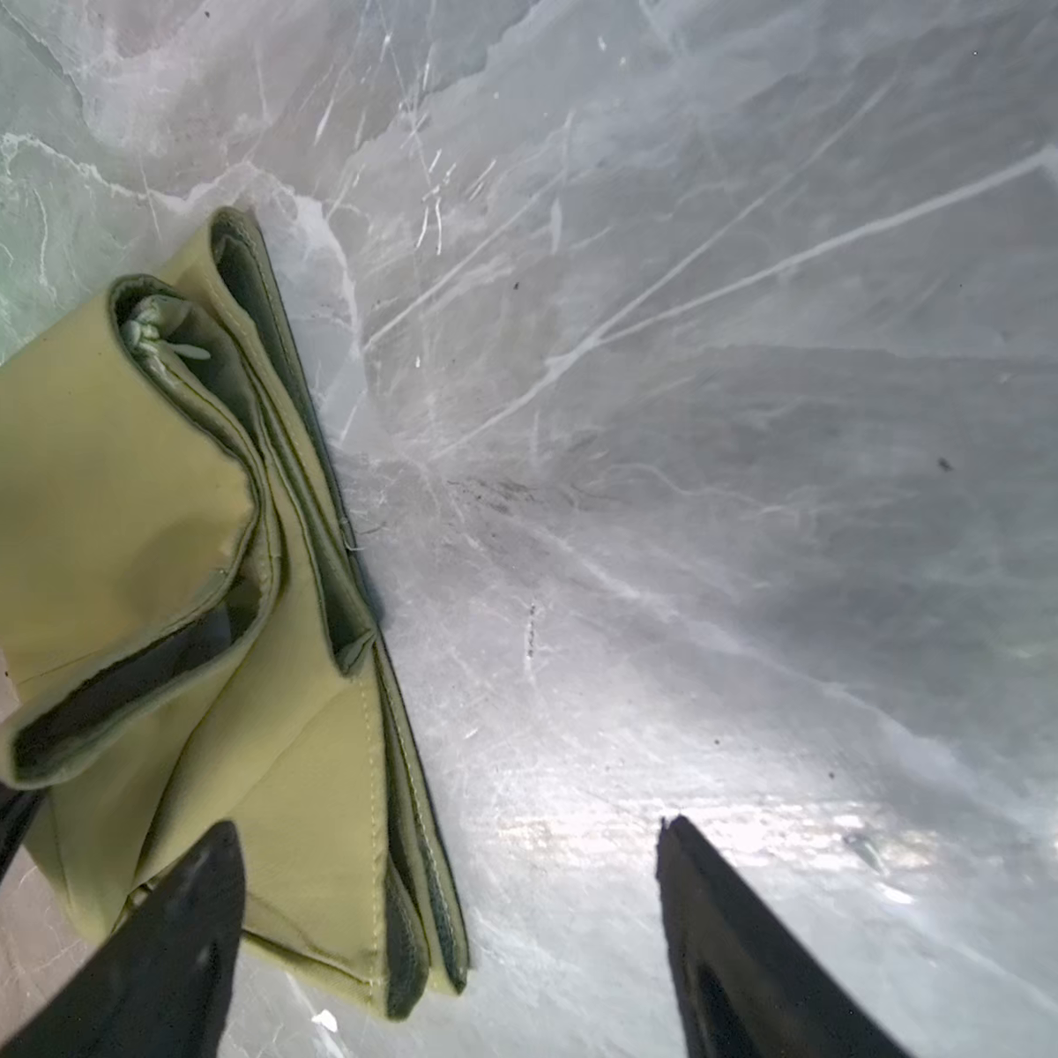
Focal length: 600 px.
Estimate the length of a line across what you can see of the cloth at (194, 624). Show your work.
True size ≈ 20.8 cm
Endpoints: (25, 348), (420, 993)
Apparent size = sqrt((420 - 25)^2 + (993 - 348)^2) = 756 px
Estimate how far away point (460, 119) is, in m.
0.154
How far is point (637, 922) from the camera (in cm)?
14.8
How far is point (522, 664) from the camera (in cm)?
15.9
